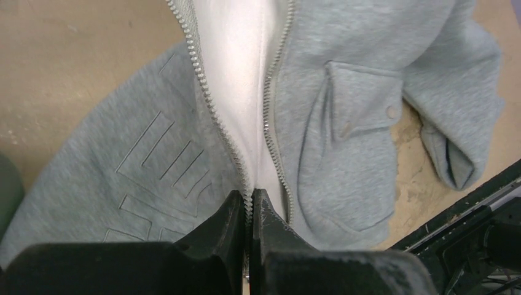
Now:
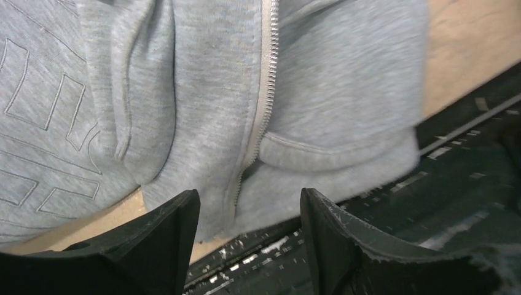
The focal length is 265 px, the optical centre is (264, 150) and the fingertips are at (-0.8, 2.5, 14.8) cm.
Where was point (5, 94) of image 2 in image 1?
[143, 151]
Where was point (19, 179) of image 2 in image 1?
[141, 220]
